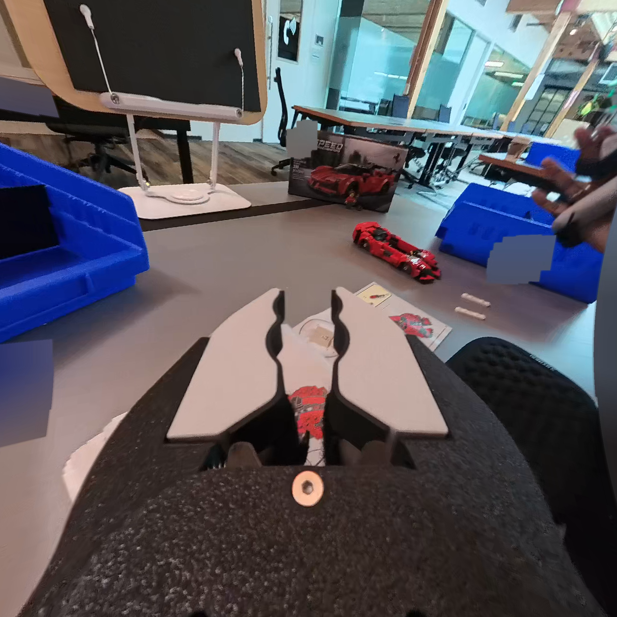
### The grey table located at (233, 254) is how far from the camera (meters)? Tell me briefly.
Around 0.40 m.

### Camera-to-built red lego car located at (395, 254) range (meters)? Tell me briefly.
Maybe 0.44 m.

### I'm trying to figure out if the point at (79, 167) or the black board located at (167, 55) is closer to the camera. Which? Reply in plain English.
The black board located at (167, 55), by the look of it.

